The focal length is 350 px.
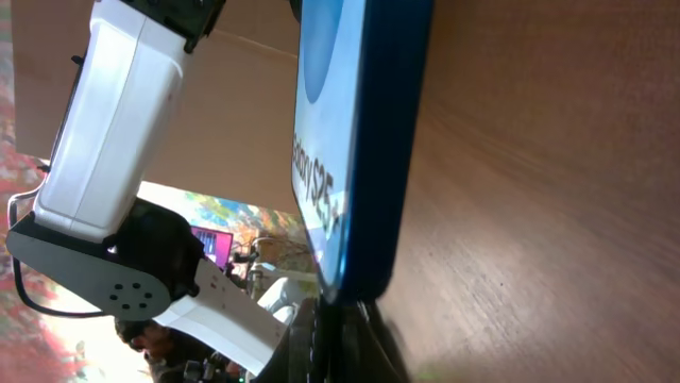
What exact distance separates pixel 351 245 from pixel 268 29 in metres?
0.822

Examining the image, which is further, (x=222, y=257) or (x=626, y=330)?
(x=222, y=257)

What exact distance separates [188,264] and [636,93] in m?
0.411

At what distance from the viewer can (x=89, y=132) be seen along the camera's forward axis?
24.1cm

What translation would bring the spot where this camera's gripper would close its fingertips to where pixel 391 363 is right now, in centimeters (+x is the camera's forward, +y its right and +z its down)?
(41.4, 8.1, 22.1)

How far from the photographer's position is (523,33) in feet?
1.305

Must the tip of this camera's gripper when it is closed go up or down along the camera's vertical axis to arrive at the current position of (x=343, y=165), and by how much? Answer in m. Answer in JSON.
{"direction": "up", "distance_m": 0.038}

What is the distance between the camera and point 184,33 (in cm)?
22.6

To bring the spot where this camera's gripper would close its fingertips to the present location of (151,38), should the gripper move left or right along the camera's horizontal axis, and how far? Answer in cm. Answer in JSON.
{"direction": "left", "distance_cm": 12.1}

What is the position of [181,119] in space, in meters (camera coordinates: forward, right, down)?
(0.798, -0.362, -0.164)

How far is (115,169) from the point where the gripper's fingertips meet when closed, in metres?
0.235

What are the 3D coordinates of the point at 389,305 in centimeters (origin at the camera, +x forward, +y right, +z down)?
(55.2, 8.4, 18.5)

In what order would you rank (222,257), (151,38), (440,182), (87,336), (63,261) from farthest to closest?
(87,336) > (222,257) > (440,182) > (63,261) > (151,38)

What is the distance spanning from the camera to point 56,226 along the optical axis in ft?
0.867

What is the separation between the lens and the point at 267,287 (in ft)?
6.979

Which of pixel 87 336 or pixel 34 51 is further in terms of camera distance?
pixel 87 336

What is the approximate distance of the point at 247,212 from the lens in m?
2.440

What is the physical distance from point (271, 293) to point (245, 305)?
1.565 metres

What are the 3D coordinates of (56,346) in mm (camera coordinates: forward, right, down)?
(2738, -2246, 1249)

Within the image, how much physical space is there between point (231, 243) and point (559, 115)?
7.491 ft

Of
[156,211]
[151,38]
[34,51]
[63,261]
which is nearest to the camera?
[151,38]

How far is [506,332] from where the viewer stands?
33.2 centimetres

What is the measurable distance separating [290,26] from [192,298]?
0.644 meters

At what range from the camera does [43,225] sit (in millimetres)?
263

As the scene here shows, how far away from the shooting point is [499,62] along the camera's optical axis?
16.81 inches

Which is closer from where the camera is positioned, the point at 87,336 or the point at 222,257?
the point at 222,257

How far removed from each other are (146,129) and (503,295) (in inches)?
13.91
